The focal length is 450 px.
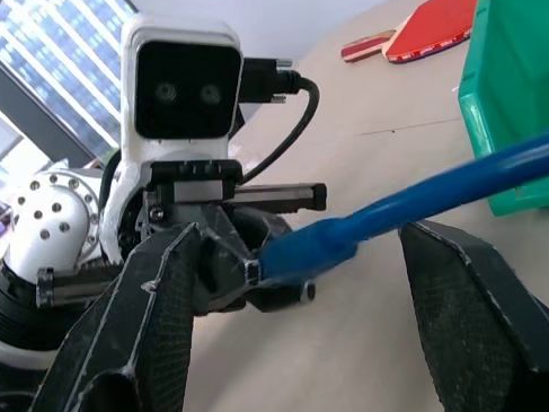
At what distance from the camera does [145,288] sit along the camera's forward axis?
69mm

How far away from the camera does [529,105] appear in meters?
0.278

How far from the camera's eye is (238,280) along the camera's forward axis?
0.415ft

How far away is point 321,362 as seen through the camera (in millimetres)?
251

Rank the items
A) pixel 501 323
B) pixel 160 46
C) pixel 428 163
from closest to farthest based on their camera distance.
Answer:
pixel 501 323 → pixel 160 46 → pixel 428 163

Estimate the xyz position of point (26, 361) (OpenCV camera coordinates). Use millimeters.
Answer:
(-151, 95, 267)

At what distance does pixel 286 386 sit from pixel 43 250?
163 millimetres

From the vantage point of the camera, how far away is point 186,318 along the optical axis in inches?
3.20

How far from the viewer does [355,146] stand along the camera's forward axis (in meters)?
0.409

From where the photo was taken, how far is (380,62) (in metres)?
0.535

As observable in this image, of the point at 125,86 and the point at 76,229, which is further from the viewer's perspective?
the point at 76,229

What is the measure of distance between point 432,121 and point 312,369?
214 millimetres

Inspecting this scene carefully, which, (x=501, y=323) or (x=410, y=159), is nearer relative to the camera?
(x=501, y=323)

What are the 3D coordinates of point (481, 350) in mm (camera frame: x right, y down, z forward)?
(31, 22, 69)

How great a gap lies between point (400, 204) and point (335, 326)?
0.194 m

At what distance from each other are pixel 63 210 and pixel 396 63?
0.391 metres

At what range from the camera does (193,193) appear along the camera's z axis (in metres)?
0.174

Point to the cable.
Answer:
(443, 191)
